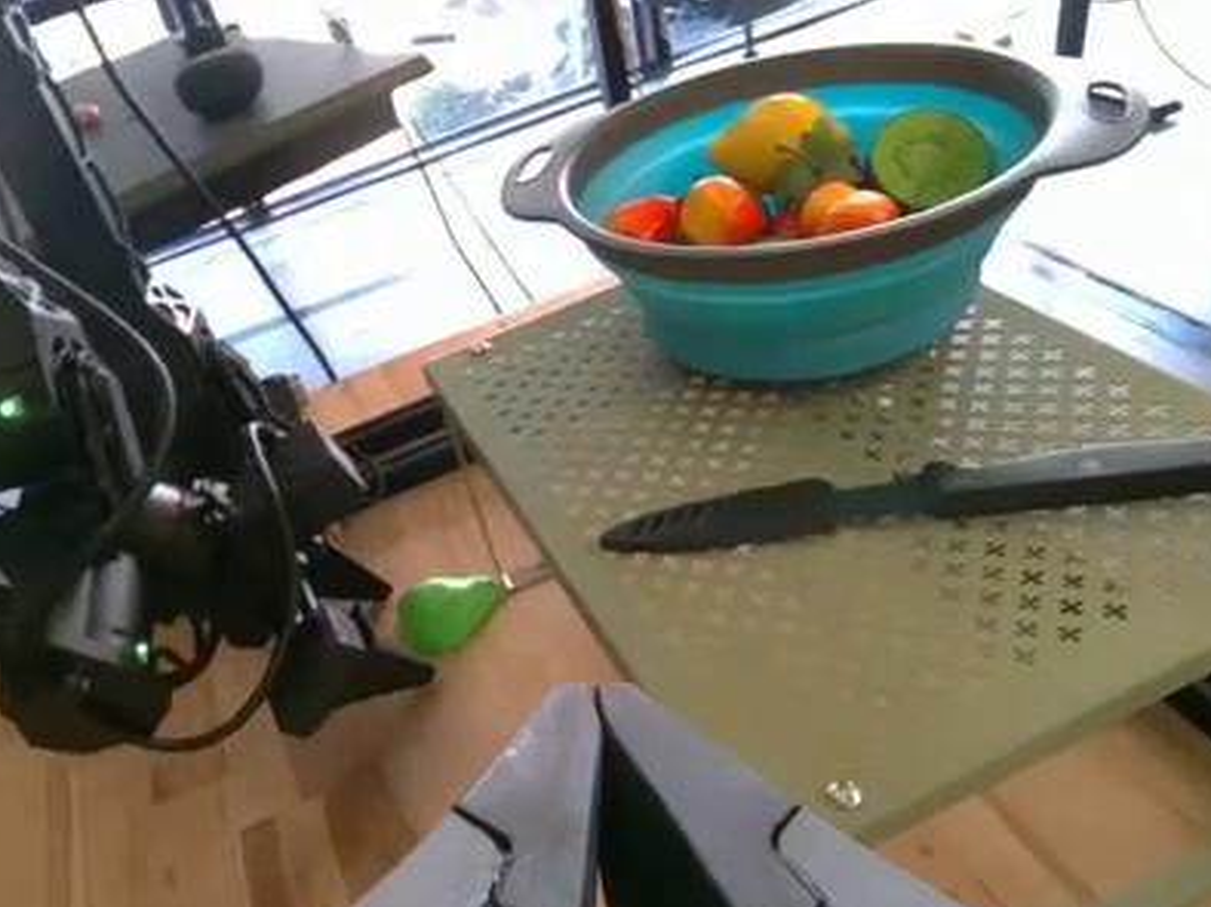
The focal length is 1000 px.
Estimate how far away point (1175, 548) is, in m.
0.302
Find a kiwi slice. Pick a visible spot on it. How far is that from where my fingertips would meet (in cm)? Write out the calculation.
Where the fingertips would meet: pixel (608, 715), depth ≈ 10.9 cm
Kiwi slice: pixel (932, 149), depth ≈ 41.1 cm
Forward = object depth - fingertip depth = 41.1 - 10.9 = 30.2 cm
Right of the fingertips ≈ 16.5 cm
Down from the fingertips ≈ -18.4 cm
Total distance = √(forward² + right² + down²) = √(30.2² + 16.5² + (-18.4)²) = 39.0 cm
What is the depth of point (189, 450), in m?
0.587
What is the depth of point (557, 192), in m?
0.414
